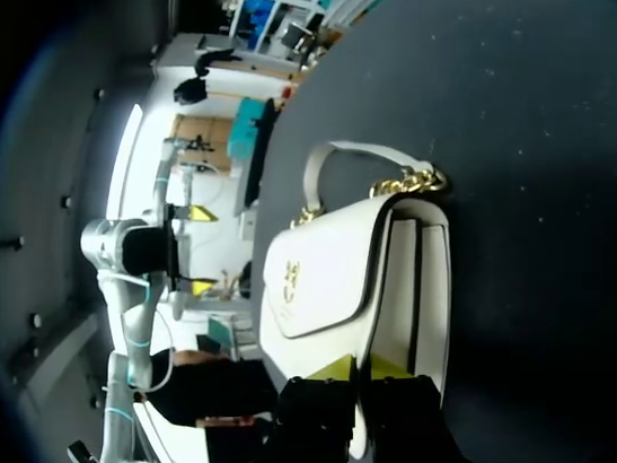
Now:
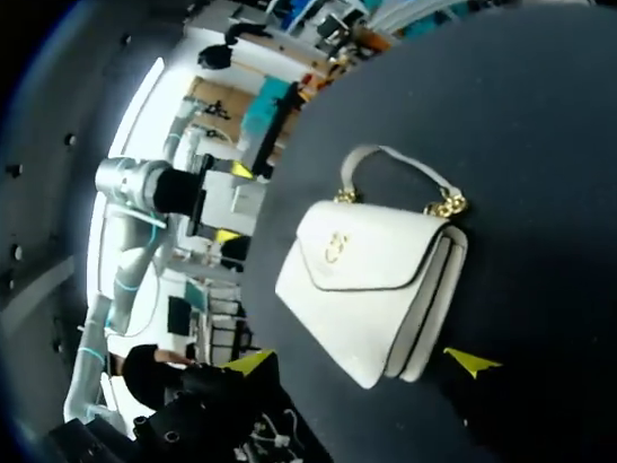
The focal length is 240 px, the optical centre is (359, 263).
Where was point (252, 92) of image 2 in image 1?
[232, 118]
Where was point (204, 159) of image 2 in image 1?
[167, 210]
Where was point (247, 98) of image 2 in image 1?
[228, 125]
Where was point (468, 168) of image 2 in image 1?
[445, 138]
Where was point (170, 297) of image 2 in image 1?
[198, 336]
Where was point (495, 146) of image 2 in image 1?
[475, 96]
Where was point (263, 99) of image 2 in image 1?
[241, 123]
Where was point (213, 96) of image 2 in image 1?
[196, 130]
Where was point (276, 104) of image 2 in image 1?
[256, 125]
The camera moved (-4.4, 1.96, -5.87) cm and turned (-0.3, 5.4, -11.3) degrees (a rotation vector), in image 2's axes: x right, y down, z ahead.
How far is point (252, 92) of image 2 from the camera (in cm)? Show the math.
In image 1: (232, 118)
Lens distortion: too large to triangulate
Depth by eye ≈ 238.6 cm
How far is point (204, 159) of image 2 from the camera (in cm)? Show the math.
In image 1: (167, 210)
Lens distortion: too large to triangulate
Depth by eye ≈ 28.3 cm
